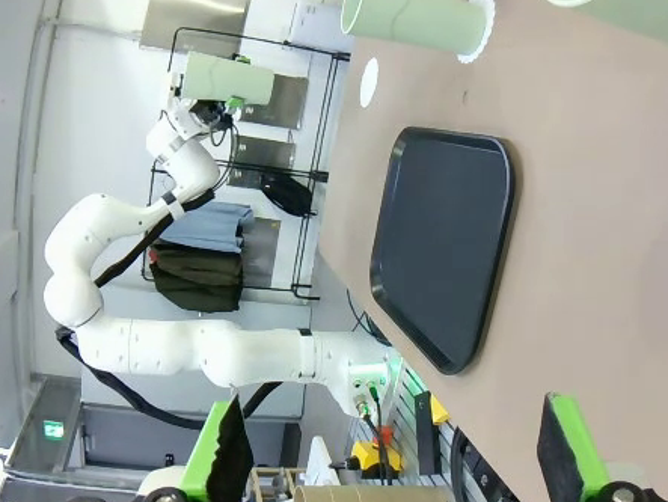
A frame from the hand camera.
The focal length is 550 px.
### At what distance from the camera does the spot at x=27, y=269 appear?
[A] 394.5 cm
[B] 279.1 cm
[A]

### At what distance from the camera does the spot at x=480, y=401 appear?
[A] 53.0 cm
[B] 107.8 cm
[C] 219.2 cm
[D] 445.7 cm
[A]

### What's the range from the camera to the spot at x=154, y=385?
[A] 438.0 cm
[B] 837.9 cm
[A]

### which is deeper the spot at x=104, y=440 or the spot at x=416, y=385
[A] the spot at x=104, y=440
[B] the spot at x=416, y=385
[A]

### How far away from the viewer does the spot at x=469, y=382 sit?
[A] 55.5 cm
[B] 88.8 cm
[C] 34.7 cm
[A]

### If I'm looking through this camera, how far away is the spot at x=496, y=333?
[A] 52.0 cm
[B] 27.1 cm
[A]

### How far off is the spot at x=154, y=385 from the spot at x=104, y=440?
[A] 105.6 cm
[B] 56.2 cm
[A]

